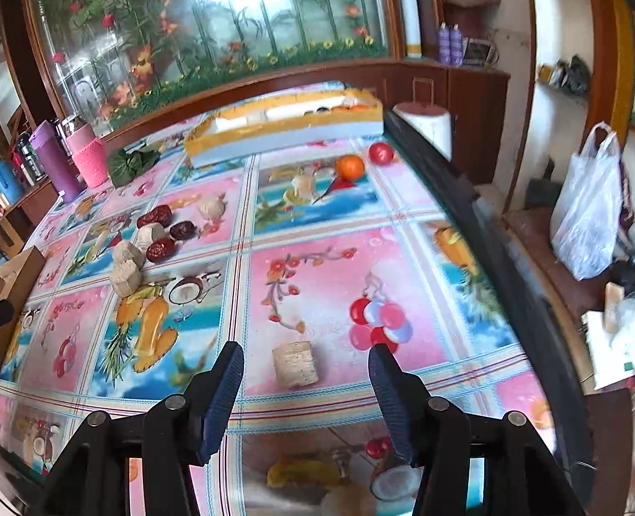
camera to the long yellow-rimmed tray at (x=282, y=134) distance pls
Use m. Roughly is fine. 0.36 m
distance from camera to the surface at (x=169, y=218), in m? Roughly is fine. 0.29 m
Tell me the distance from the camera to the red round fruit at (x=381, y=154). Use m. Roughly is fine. 0.30 m
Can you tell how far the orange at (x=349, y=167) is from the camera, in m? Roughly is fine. 0.28 m
